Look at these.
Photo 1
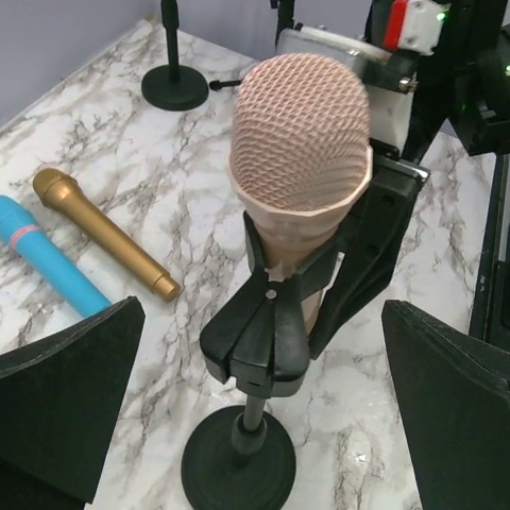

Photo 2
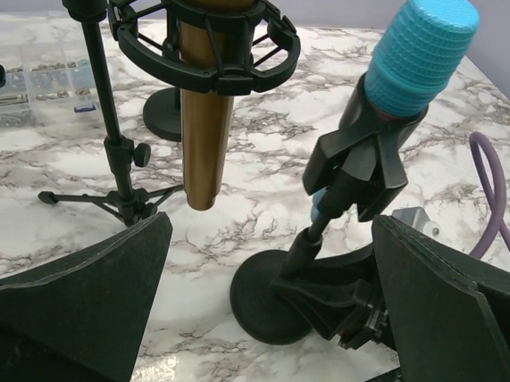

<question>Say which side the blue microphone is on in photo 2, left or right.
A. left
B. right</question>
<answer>B</answer>
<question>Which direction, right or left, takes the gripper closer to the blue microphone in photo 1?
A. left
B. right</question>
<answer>A</answer>
